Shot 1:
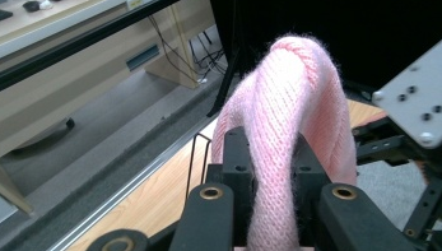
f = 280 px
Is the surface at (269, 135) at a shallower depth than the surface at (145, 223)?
Yes

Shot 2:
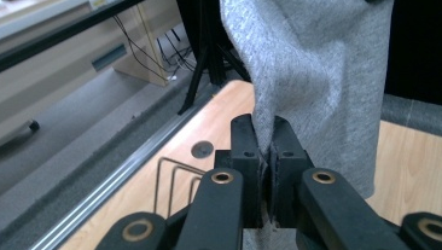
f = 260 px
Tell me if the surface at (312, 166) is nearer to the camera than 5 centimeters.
No

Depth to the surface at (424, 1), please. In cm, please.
98.2 centimeters

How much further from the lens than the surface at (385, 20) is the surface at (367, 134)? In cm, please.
2.4 centimeters

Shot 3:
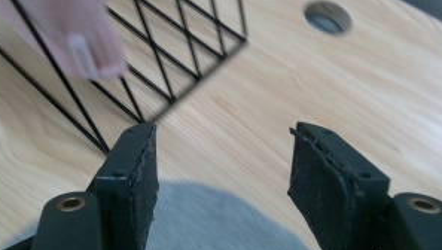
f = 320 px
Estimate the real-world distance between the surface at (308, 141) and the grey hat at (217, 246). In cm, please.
12.7 centimeters

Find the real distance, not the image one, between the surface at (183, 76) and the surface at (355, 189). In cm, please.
20.6 centimeters

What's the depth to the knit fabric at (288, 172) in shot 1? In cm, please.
8.4 centimeters

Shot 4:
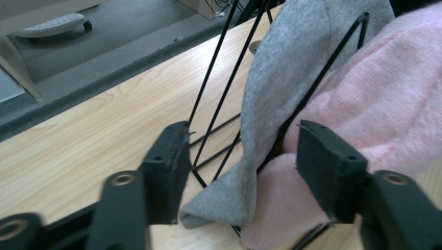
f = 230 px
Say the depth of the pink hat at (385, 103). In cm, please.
10.1 centimeters

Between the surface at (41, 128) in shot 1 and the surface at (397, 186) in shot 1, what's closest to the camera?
The surface at (397, 186) in shot 1

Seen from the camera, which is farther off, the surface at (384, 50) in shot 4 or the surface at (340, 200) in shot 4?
The surface at (384, 50) in shot 4

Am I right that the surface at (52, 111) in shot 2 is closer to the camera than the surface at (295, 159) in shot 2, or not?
No

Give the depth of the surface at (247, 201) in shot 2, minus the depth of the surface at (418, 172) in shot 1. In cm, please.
-38.1 centimeters

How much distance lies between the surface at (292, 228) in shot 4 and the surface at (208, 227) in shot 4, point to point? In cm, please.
9.7 centimeters

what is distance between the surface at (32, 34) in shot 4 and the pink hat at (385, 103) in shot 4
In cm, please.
181.7 centimeters

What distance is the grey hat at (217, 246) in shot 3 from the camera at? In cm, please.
19.9 centimeters

